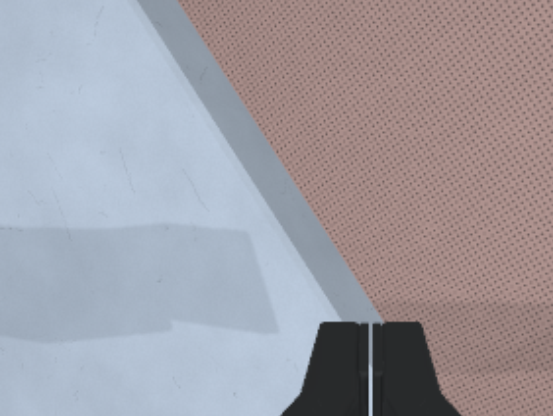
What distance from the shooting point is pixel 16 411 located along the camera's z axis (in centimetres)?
25.9

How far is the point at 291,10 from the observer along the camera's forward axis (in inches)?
40.24

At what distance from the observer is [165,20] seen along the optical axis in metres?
0.217

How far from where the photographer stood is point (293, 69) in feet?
3.389
